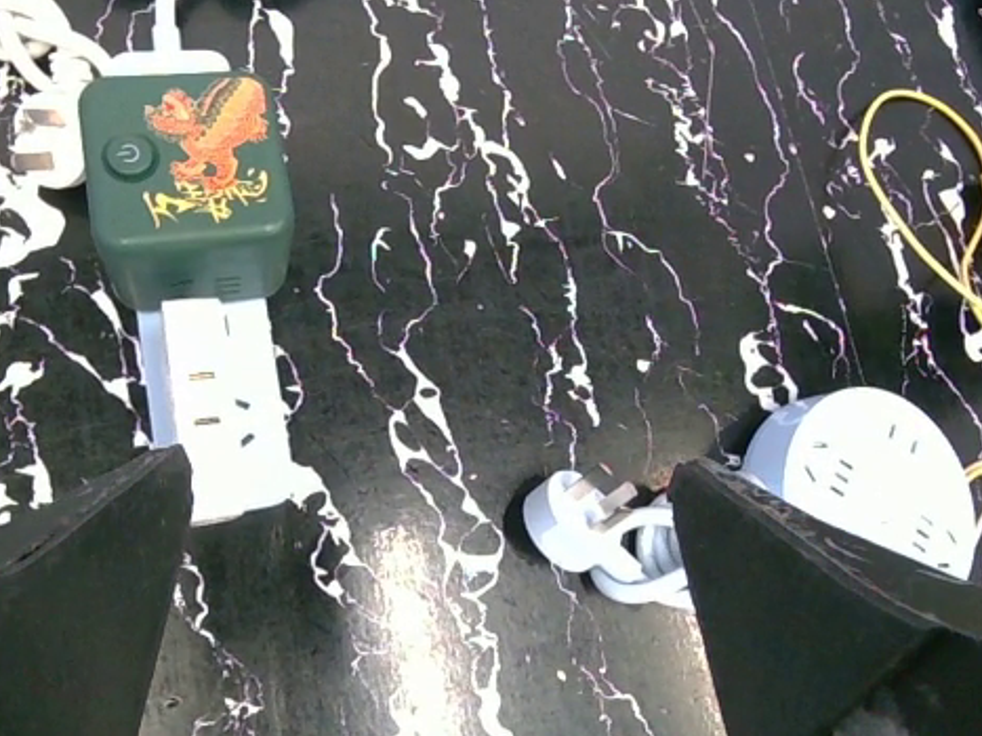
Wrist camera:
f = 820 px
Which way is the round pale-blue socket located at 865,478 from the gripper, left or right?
right
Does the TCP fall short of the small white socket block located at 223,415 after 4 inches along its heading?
nope
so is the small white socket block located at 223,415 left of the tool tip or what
yep
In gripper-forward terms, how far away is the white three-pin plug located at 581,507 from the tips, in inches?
3.1 inches
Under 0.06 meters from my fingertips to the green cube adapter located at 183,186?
nope
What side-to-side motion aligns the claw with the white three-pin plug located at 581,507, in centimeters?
5.2 centimeters right
